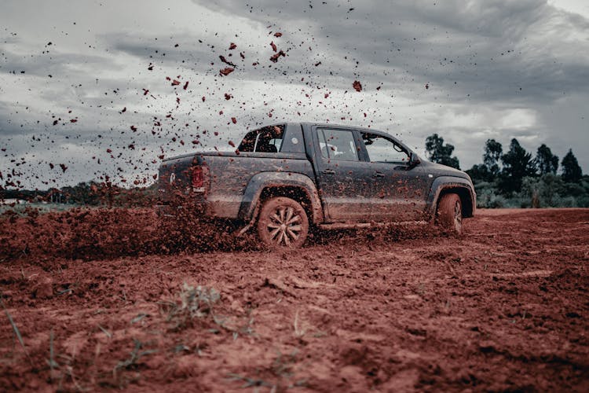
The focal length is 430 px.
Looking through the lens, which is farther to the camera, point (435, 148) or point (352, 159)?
point (435, 148)

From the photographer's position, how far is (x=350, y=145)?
7.45 meters

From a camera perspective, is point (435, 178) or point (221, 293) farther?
point (435, 178)

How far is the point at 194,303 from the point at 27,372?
1.07 meters

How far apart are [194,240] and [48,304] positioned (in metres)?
2.49

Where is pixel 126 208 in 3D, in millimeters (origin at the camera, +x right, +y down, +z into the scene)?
(-2765, 200, 7113)

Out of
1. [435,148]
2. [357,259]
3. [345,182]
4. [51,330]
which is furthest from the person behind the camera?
[435,148]

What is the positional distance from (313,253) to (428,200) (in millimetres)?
2932

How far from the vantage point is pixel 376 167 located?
7.50 meters

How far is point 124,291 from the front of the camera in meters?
4.01

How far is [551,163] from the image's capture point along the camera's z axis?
46.1 metres

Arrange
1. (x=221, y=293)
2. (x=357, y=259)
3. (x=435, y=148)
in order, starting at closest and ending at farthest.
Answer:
(x=221, y=293) → (x=357, y=259) → (x=435, y=148)

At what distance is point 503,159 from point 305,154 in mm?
37818

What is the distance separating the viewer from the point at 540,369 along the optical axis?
261 cm

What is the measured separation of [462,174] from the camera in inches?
351

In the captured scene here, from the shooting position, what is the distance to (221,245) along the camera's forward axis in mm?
6500

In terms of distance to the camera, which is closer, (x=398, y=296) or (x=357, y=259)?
(x=398, y=296)

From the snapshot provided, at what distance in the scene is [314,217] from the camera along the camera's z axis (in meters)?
6.82

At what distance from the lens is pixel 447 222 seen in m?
8.41

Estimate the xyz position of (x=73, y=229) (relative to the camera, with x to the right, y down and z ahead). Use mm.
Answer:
(-3549, 536, 6957)

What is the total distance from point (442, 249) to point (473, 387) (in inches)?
183

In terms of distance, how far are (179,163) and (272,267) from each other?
86.7 inches

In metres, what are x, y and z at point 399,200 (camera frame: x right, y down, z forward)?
(1.87, 0.06, 7.73)
